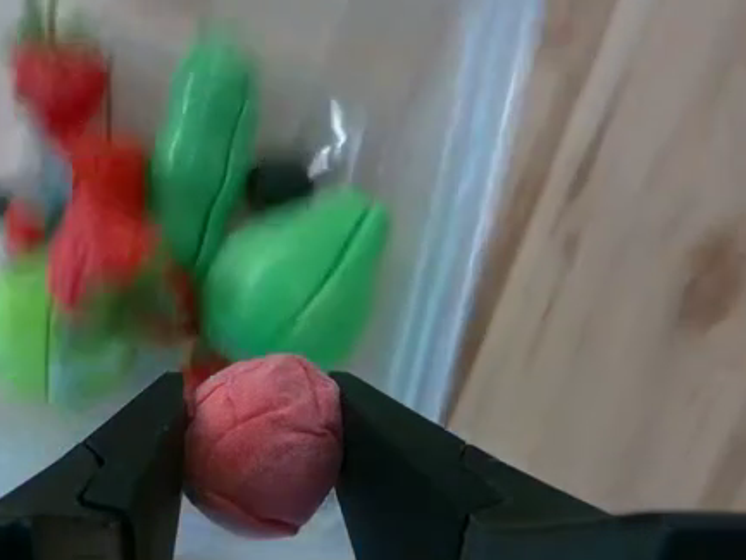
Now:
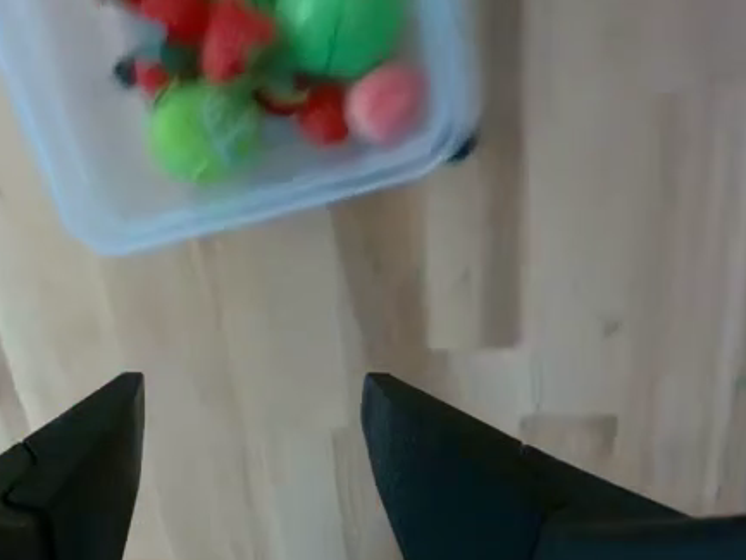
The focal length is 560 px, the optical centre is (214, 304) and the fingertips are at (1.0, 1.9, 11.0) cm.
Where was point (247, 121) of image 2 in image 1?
[111, 355]
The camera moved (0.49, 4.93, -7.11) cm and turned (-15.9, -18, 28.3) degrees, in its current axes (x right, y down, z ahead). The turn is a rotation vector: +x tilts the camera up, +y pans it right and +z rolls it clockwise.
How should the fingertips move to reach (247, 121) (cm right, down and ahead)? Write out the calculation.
In image 1: (111, 355)
Lens distortion: small
Without the rotation = (111, 355) rotated by (15.9, 18, -28.3) degrees = (281, 203)
Disparity in y = 203 - 121 = 82 px
Pixels from centre = 203 - 304 = -101 px
Depth = (focal length · move down - pixels from centre · move ahead) / disparity = (560 · 4.93 - (-101) · (-7.11)) / 82 = (2760.8 - 718.11) / 82 = 2042.69 / 82 = 24.9 cm
Right of the camera = (x - centre x) · depth / focal length = (247 - 214) · 24.9 / 560 = 1.5 cm
Down from the camera = (y - centre y) · depth / focal length = (121 - 304) · 24.9 / 560 = -8.1 cm
Offset = (right, down, depth) - fingertips = (1.5, -8.1, 24.9) - (1.0, 1.9, 11.0) = (0.5, -10.0, 13.9) cm
Between the fingers? no
